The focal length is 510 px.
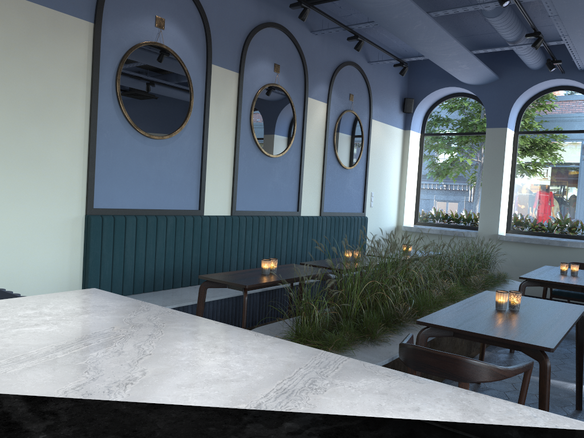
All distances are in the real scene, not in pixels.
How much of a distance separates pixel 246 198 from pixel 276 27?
202cm

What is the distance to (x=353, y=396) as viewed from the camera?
81 cm

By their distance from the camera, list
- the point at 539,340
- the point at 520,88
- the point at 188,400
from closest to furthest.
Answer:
the point at 188,400 < the point at 539,340 < the point at 520,88

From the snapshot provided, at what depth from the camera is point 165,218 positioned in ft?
15.4

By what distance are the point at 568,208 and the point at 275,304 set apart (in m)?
5.29

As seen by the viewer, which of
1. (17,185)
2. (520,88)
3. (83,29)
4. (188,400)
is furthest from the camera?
(520,88)

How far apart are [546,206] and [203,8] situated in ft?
20.1

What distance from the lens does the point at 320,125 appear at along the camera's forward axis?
22.2 ft

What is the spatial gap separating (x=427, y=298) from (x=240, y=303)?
1.78 meters

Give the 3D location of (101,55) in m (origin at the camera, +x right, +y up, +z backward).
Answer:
(-1.55, 1.33, -4.11)

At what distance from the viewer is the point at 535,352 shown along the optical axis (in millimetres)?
2550

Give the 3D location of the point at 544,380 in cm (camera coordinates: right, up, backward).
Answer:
(123, -79, -247)

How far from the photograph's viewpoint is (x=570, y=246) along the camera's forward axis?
7.19 meters

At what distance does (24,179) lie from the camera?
3691 mm

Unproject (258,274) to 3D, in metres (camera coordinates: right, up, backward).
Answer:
(-0.27, -0.45, -4.13)

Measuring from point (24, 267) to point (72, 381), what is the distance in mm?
3361

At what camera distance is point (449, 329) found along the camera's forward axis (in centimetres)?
274

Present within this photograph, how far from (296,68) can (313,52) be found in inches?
18.1

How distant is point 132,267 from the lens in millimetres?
4413

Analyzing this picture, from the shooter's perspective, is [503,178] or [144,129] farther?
[503,178]

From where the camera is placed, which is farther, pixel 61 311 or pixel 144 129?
pixel 144 129

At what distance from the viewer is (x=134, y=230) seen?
4.41 meters
